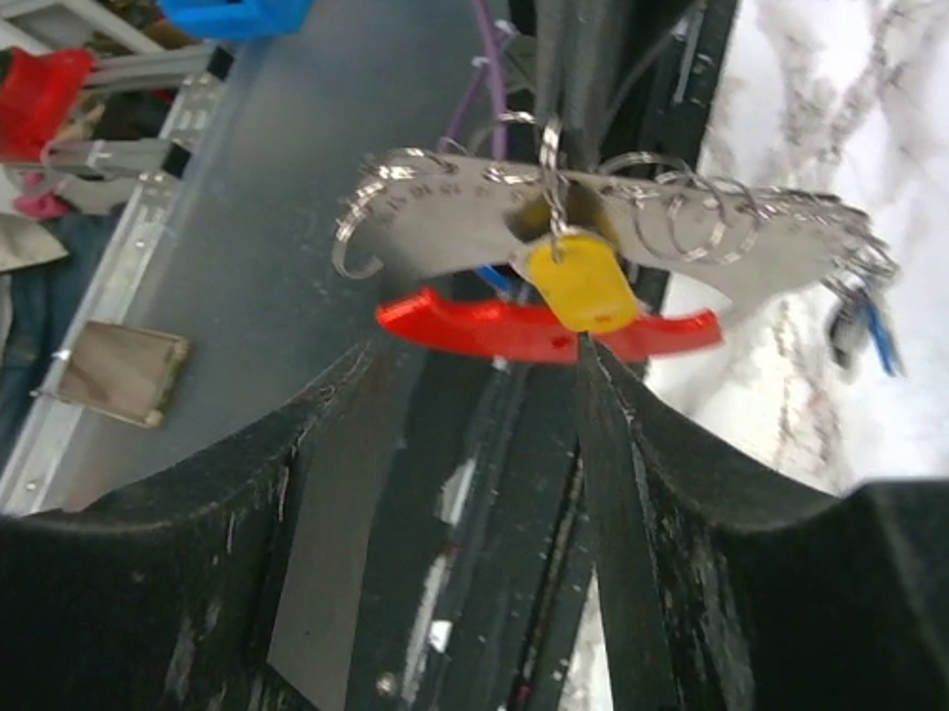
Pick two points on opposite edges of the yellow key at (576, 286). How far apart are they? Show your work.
True size ≈ 2.2 cm
Edges: (546, 301), (620, 267)
Size in pixels = sqrt((620 - 546)^2 + (301 - 267)^2) = 81 px
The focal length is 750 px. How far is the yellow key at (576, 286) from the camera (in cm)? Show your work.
Distance from the camera = focal length * true size / size in pixels = 750 * 2.2 / 81 = 20.4 cm
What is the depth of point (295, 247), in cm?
61.9
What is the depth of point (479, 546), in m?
0.429
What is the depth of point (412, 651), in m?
0.423
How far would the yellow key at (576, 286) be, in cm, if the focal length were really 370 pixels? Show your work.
Distance from the camera = focal length * true size / size in pixels = 370 * 2.2 / 81 = 10.0 cm
